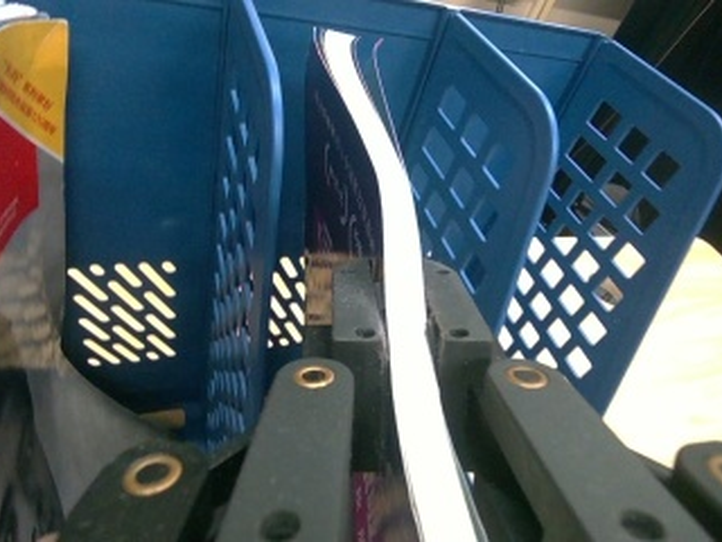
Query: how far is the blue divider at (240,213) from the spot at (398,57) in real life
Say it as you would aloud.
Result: nine centimetres
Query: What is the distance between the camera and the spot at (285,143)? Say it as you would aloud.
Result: twenty-one centimetres
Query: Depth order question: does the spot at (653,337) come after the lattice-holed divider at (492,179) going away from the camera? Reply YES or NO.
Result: YES
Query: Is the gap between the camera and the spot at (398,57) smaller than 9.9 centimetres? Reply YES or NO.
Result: NO
